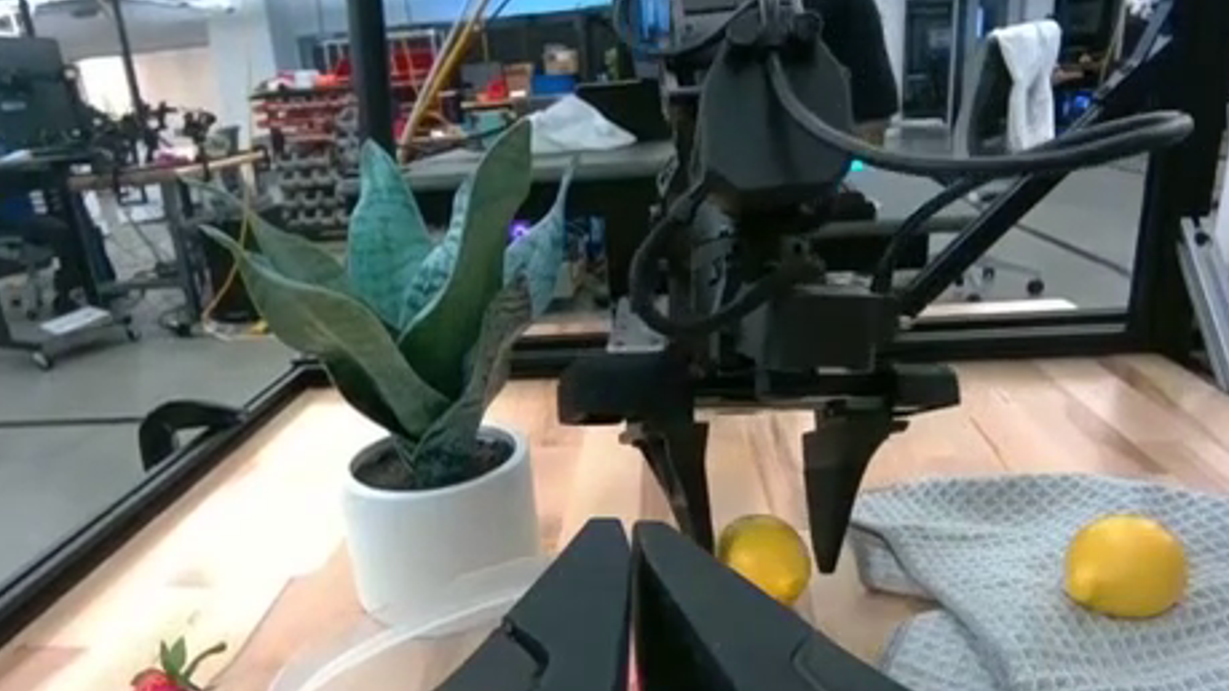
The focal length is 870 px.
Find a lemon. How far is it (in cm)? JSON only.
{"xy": [1125, 561], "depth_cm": 35.1}
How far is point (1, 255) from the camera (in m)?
3.870
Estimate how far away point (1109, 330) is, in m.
0.680
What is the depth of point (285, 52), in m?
4.666
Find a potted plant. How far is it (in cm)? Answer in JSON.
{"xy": [408, 314], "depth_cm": 39.7}
